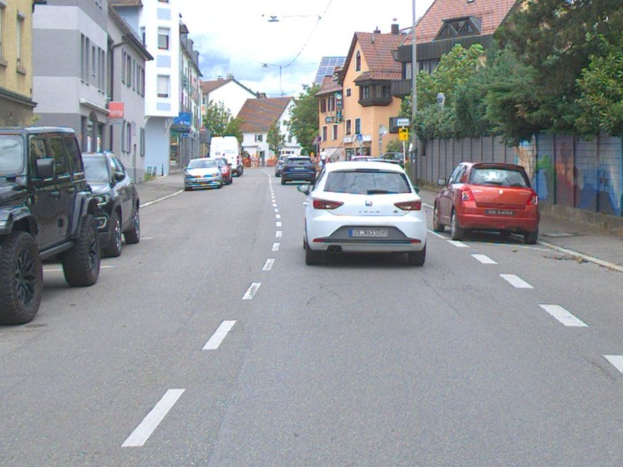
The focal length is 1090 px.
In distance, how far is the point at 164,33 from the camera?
7483cm

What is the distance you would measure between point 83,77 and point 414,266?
28.5m

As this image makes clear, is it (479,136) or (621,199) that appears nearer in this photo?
(621,199)

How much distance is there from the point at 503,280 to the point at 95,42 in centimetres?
3264

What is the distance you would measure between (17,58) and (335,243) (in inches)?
708

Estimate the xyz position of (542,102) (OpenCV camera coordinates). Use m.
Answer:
(5.22, -2.82, 24.18)

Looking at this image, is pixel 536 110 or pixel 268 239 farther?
pixel 536 110

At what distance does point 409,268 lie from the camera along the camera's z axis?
50.2ft

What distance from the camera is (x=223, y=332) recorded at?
9856mm

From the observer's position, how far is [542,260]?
17.3 meters

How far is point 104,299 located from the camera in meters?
12.6

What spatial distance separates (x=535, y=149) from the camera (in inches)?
1173

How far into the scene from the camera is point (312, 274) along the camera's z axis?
1442 centimetres

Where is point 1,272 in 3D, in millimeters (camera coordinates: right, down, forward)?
(-2870, 340, 10610)

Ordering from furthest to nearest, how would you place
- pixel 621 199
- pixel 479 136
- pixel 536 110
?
pixel 479 136, pixel 536 110, pixel 621 199

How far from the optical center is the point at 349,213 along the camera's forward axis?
14673 millimetres

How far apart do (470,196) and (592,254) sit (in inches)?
118

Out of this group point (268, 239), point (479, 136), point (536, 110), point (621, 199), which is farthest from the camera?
point (479, 136)

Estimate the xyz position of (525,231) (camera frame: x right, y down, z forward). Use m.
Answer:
(4.19, -0.02, 21.11)

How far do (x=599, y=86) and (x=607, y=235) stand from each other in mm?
2922

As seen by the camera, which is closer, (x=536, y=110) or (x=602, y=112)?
(x=602, y=112)

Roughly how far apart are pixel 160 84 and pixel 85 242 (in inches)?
2451

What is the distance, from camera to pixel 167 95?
75.1 meters
